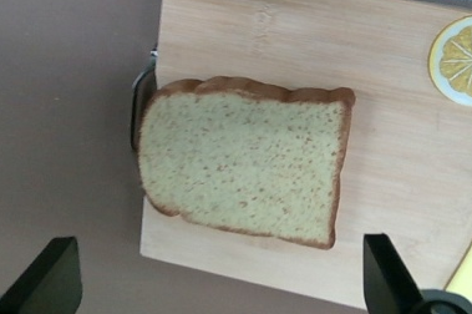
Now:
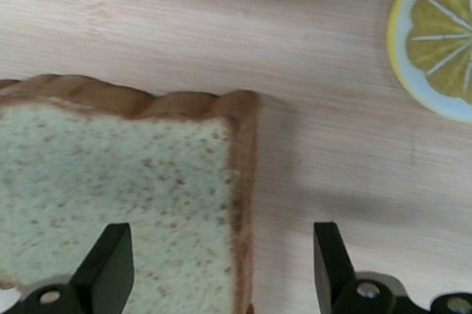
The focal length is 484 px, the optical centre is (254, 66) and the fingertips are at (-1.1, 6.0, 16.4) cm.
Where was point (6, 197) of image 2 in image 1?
[189, 152]
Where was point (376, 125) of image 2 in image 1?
[419, 108]
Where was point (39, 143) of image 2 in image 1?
[221, 117]
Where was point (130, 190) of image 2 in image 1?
[276, 145]
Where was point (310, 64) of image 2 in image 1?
[385, 73]
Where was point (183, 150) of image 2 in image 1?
[314, 120]
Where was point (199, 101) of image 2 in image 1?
[321, 93]
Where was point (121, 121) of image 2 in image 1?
[279, 103]
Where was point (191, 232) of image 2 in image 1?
[310, 170]
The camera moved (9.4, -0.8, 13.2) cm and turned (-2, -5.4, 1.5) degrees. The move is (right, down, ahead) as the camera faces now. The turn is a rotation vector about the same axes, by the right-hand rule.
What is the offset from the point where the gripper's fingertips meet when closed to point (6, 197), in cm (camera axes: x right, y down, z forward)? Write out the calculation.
Match in image 1: (189, 152)
Lens distortion: small
Without the rotation = (189, 152) rotated by (2, 5.4, -1.5) degrees = (237, 135)
Parallax in x = 237 - 6 = 231 px
Pixels from centre = 237 - 254 = -17 px
Depth = (focal length * move right - pixels from centre * move ahead) / parallax = (484 * 9.4 - (-17) * 13.2) / 231 = (4549.6 - (-224.4)) / 231 = 4774 / 231 = 20.7 cm
Right of the camera = (x - centre x) * depth / focal length = (6 - 254) * 20.7 / 484 = -10.6 cm
Down from the camera = (y - centre y) * depth / focal length = (197 - 66) * 20.7 / 484 = 5.6 cm
From the fingertips = (right, down, depth) - fingertips = (-10.6, 5.6, 20.7) - (-1.1, 6.0, 16.4) = (-9.5, -0.4, 4.3) cm
Between the fingers? no
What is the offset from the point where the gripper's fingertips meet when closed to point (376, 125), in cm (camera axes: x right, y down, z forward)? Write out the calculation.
Match in image 1: (419, 108)
Lens distortion: small
Without the rotation = (419, 108) rotated by (2, 5.4, -1.5) degrees = (472, 87)
Parallax in x = 472 - 376 = 96 px
Pixels from centre = 472 - 254 = 218 px
Depth = (focal length * move right - pixels from centre * move ahead) / parallax = (484 * 9.4 - 218 * 13.2) / 96 = (4549.6 - 2877.6) / 96 = 1672 / 96 = 17.4 cm
Right of the camera = (x - centre x) * depth / focal length = (376 - 254) * 17.4 / 484 = 4.4 cm
Down from the camera = (y - centre y) * depth / focal length = (125 - 66) * 17.4 / 484 = 2.1 cm
From the fingertips = (right, down, depth) - fingertips = (4.4, 2.1, 17.4) - (-1.1, 6.0, 16.4) = (5.5, -3.9, 1.0) cm
Between the fingers? no
